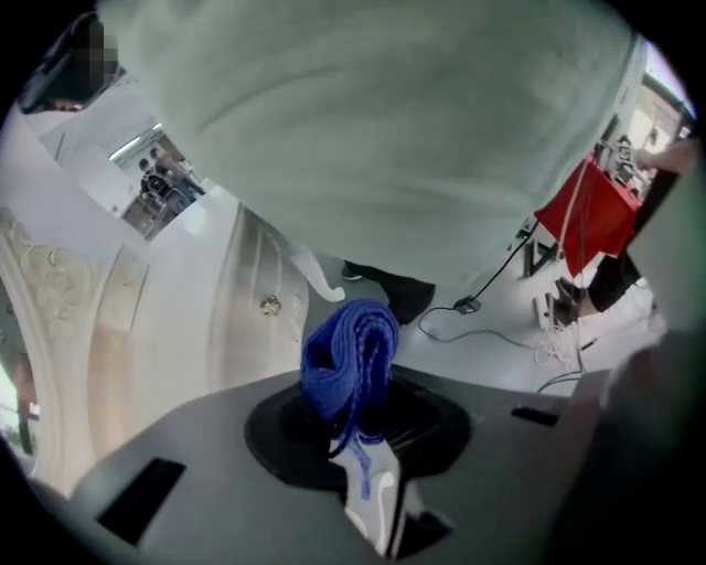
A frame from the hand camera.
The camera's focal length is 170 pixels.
When point (270, 416) and the bunched blue cloth near (351, 358) are compared by camera distance, the farther is the bunched blue cloth near (351, 358).
Point (383, 353) lies at a distance from the bunched blue cloth near (351, 358) of about 2.0 cm.
The distance from the camera to point (316, 385) is 7.3 cm.
The depth of point (383, 353) is 8.6 cm.
The estimated depth of point (269, 416) from the camera is 5.1 cm.
The camera sees point (414, 373) at a depth of 8.3 cm.
